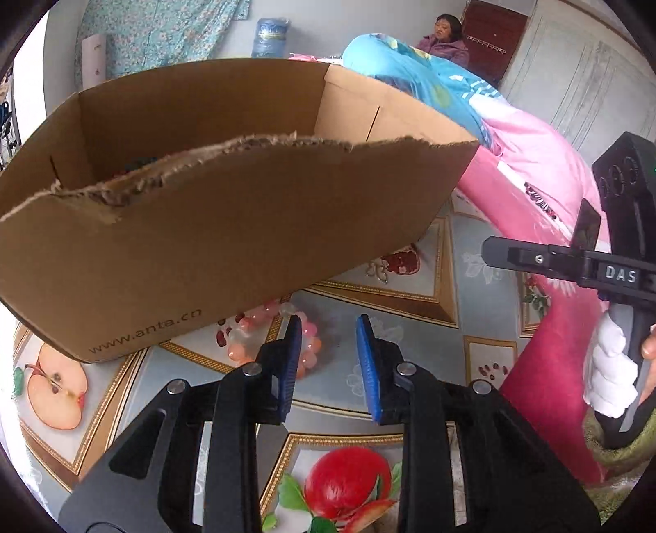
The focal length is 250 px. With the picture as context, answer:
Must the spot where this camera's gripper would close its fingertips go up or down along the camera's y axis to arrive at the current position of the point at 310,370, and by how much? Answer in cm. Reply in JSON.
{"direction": "down", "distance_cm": 3.0}

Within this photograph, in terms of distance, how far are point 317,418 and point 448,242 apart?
0.21m

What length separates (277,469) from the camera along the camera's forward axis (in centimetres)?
9.7

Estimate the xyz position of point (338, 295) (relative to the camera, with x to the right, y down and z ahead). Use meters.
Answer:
(0.006, 0.024, 0.177)

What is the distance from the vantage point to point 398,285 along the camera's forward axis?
0.20m

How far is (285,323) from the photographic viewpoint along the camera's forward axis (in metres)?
0.15

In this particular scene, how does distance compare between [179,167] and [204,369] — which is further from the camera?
[204,369]

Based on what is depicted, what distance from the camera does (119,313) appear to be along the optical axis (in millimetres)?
83

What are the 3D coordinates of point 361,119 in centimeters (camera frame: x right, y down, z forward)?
(3.6, -15.6, 24.6)

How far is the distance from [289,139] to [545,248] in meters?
0.15

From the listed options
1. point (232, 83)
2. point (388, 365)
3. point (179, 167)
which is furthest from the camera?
point (232, 83)

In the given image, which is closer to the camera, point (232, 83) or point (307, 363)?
point (307, 363)

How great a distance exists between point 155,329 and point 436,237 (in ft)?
0.83

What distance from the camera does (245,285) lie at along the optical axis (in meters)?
0.13

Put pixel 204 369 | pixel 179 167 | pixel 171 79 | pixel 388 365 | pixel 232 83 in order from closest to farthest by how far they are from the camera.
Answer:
pixel 179 167, pixel 388 365, pixel 204 369, pixel 171 79, pixel 232 83

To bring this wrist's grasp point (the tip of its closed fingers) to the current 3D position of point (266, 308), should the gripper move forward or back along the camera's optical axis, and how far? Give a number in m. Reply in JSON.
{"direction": "forward", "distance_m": 0.026}

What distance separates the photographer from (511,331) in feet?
0.61

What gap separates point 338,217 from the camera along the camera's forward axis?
12.7 centimetres

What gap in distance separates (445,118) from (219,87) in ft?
0.75

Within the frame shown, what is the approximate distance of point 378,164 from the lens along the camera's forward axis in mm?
108

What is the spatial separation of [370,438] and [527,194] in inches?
22.11

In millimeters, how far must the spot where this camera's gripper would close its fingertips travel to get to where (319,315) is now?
34

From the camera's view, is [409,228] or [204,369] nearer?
[204,369]

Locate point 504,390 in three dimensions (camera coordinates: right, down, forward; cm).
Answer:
(14.7, 10.8, 15.2)

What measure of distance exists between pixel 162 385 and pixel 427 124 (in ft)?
0.89

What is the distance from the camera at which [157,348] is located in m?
0.12

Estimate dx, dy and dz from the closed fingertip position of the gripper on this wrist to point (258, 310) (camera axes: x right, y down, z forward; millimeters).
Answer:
(-45, -3, 24)
